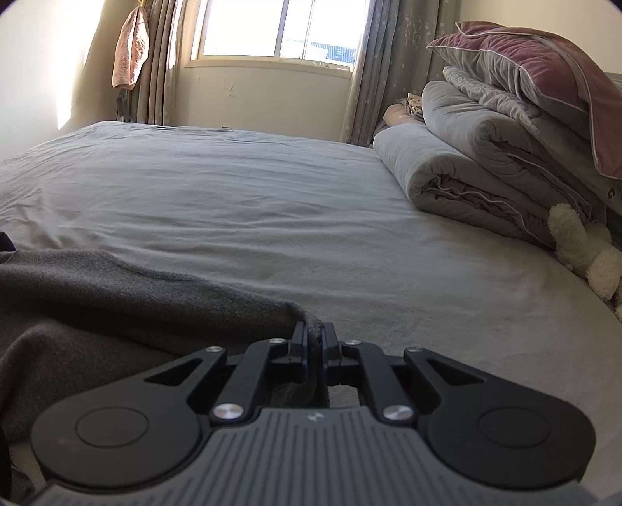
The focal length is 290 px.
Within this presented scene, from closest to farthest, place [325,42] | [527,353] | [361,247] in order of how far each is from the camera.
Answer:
[527,353] → [361,247] → [325,42]

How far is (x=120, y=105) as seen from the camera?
171.8 centimetres

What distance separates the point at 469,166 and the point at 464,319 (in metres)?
0.354

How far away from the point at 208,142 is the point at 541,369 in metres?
0.974

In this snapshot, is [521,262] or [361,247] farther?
[521,262]

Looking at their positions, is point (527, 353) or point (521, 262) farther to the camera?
point (521, 262)

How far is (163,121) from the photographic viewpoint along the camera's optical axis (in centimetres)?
193.8

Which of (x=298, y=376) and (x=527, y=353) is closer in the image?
(x=298, y=376)

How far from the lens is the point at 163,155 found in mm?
633

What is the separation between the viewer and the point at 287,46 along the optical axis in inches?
74.37

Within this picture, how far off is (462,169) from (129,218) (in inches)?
21.82

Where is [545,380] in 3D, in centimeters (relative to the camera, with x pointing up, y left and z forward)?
(-11.0, -20.9, 18.0)

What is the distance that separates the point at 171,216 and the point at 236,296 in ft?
0.807

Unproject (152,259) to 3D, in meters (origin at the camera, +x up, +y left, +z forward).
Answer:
(-0.001, 0.159, 0.255)

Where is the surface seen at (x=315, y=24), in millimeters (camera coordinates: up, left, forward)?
(1898, -19, 1786)

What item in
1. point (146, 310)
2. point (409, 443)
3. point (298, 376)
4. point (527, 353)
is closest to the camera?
point (409, 443)

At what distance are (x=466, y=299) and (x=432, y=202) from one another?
0.283 metres

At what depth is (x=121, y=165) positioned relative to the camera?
1.754 ft

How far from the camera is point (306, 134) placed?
2.144 m

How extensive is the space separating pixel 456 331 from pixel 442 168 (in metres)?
0.357

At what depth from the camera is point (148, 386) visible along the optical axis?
6.0 cm

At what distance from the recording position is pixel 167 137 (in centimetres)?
87.6

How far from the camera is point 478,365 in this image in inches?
7.81
